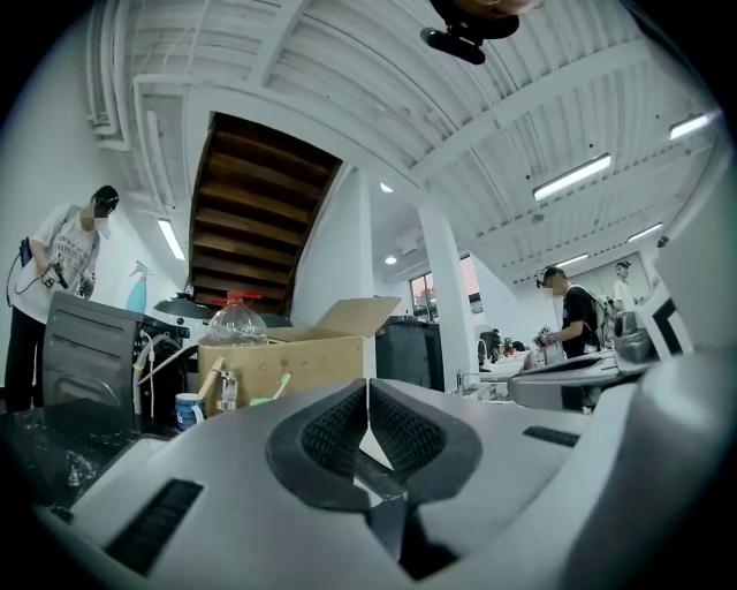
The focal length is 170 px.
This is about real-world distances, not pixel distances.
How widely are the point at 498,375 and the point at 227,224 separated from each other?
2962mm

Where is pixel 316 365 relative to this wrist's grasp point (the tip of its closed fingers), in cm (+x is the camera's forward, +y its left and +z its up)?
(41.3, 16.8, -17.7)

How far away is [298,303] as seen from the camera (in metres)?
2.14

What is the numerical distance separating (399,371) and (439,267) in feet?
3.33

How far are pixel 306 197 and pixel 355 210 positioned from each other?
66.2cm

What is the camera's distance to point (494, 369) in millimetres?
1525

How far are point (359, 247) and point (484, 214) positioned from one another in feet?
7.59

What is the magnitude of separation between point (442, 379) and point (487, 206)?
7.843ft

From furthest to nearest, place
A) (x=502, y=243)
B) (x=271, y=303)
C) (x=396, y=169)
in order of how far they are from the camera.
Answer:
(x=502, y=243), (x=271, y=303), (x=396, y=169)

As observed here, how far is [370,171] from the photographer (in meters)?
1.42

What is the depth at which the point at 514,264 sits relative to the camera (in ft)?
11.49

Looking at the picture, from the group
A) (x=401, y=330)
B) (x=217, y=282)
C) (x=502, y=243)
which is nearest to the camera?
(x=401, y=330)

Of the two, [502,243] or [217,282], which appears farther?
[502,243]

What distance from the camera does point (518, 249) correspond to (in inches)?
118.10

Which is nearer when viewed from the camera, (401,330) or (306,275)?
(401,330)

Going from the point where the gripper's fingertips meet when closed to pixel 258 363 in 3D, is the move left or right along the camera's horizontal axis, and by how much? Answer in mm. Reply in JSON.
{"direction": "left", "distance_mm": 316}

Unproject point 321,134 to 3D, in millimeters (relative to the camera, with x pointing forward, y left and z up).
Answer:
(1063, 349, 1262)

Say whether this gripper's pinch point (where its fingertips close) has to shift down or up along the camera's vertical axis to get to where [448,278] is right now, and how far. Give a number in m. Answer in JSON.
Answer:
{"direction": "up", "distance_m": 0.195}

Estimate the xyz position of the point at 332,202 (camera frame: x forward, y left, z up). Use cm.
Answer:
(180.1, 38.1, 103.1)

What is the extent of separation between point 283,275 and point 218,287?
82.8 cm

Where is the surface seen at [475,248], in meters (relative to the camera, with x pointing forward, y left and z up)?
(2.764, -1.942, 0.818)

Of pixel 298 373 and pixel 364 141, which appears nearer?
pixel 298 373

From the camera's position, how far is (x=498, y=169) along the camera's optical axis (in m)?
1.49

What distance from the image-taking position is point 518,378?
0.373 ft

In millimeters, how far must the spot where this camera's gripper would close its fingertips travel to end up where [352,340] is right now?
514

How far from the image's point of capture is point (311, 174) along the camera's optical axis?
1456mm

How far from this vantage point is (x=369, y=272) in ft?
3.62
